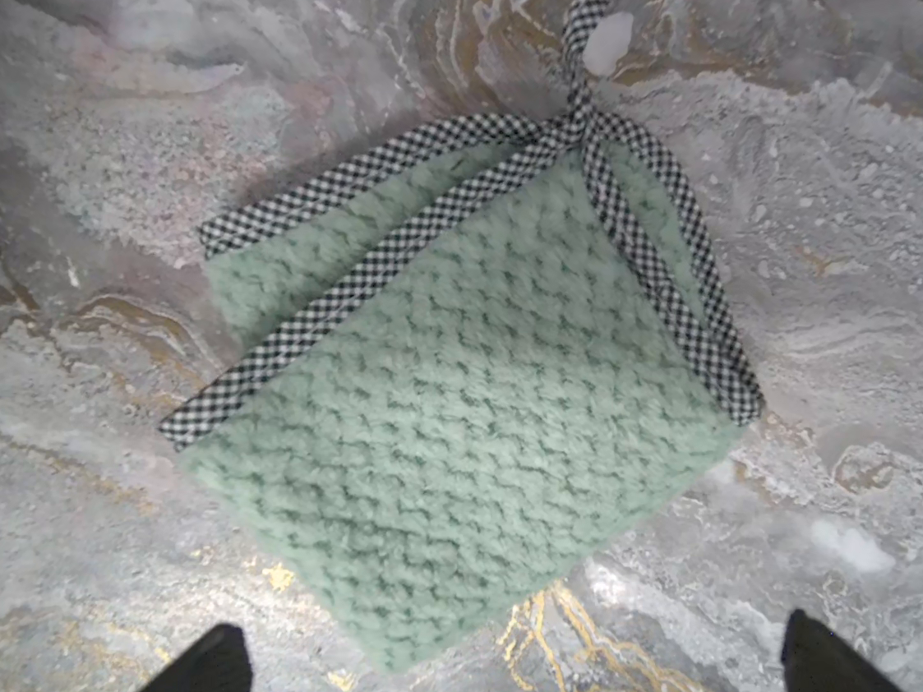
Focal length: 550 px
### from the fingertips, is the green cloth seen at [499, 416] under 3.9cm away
Nope

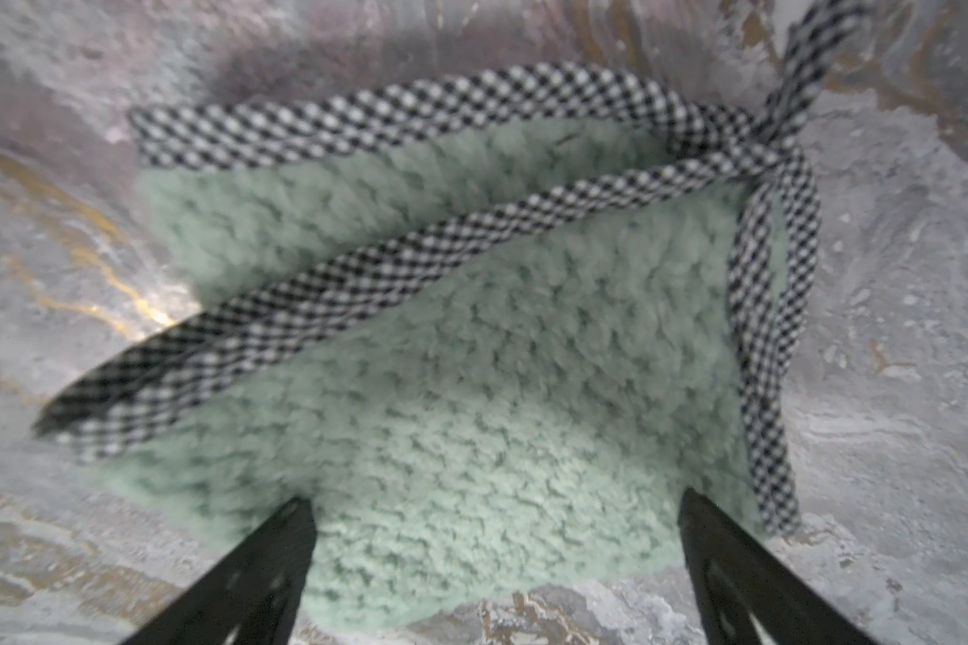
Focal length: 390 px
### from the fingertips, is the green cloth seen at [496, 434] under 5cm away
Yep

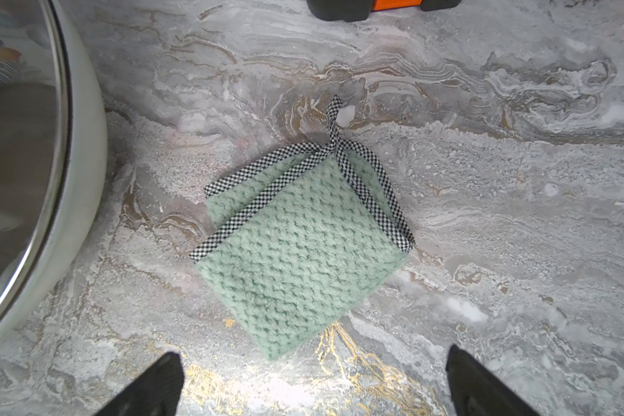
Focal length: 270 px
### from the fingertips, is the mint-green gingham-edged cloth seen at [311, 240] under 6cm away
Nope

